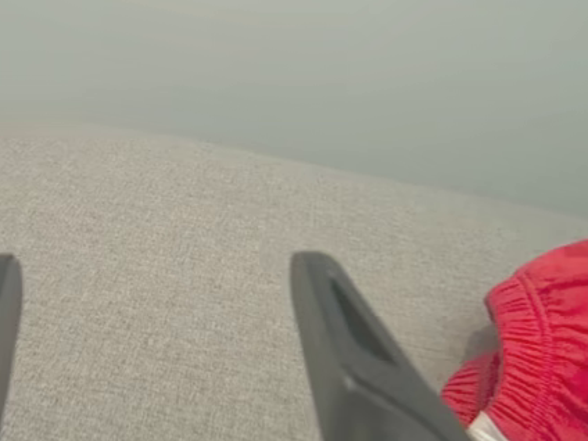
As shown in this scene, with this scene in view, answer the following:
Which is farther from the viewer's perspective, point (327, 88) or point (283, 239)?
point (327, 88)

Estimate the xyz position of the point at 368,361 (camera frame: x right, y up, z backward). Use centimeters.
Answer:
(0.8, -1.7, -8.4)

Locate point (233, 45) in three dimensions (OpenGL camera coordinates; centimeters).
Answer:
(-6.7, 19.1, -74.4)

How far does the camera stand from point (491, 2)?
0.711 m

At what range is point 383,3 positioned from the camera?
0.716m

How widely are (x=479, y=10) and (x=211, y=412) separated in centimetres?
58.5

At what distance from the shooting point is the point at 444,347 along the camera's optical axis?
30.3 cm

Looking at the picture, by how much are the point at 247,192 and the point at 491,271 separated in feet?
0.459

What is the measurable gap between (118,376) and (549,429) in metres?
0.145

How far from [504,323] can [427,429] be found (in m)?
0.182

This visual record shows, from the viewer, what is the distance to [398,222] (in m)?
0.412

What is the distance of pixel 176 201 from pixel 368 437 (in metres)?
0.315

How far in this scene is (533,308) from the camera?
0.252 m

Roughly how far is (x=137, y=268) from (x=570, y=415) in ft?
0.606

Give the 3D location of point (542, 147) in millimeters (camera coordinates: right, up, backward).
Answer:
(257, 76, -772)

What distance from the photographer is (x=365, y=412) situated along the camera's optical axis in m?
0.079

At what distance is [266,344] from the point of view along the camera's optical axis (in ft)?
0.925

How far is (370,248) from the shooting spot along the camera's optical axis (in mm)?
371

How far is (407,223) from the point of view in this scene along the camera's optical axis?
1.347 ft
